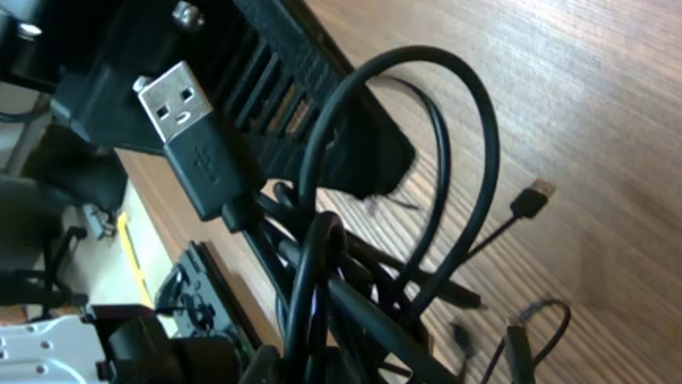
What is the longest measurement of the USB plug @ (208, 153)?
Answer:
4 centimetres
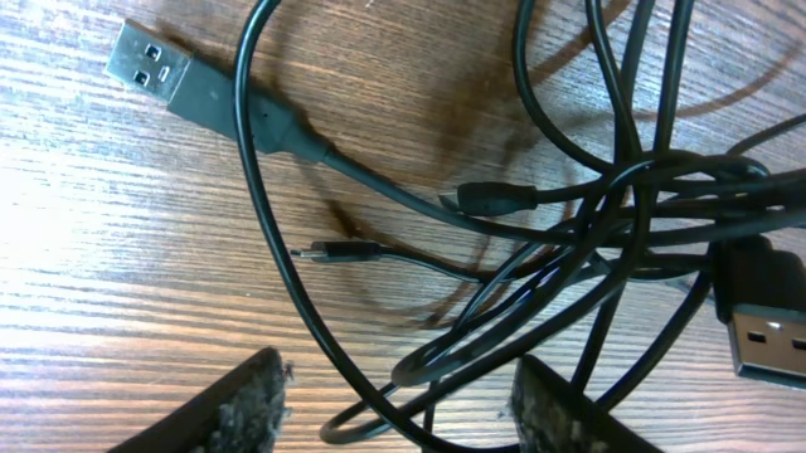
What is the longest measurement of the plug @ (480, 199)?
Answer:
3 centimetres
